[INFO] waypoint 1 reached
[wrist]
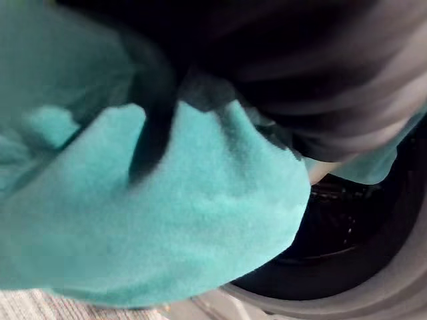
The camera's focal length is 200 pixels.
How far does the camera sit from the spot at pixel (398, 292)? 14.1 cm
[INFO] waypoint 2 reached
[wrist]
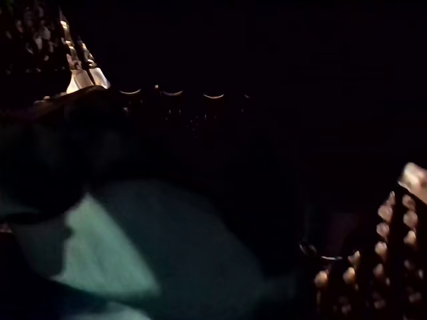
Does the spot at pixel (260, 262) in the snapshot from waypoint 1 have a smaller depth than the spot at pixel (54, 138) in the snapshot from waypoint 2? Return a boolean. False
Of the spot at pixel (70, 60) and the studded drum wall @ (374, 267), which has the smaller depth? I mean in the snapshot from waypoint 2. The studded drum wall @ (374, 267)
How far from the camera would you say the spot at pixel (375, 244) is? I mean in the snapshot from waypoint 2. 5.5 cm
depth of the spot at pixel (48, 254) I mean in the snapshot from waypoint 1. 6.6 cm
